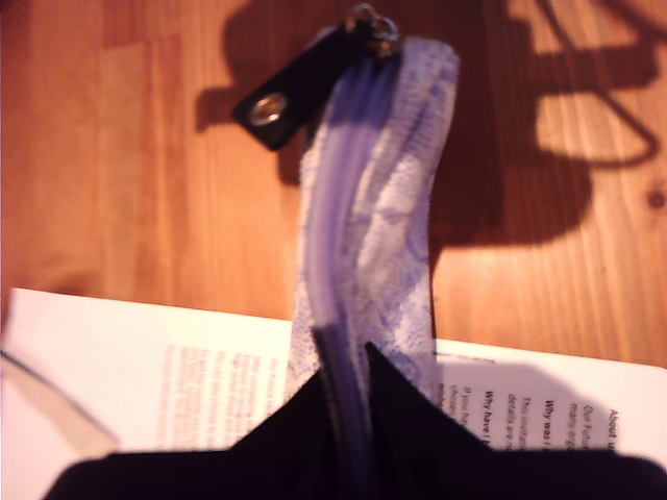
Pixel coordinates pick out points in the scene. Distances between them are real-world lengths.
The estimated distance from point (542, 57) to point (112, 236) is 21 cm.
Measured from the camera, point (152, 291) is 23 cm away.
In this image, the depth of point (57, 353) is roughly 24 cm.
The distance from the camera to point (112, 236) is 23 cm.
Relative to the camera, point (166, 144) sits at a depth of 23 cm.
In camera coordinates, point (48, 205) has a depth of 25 cm.
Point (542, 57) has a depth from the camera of 19 cm.
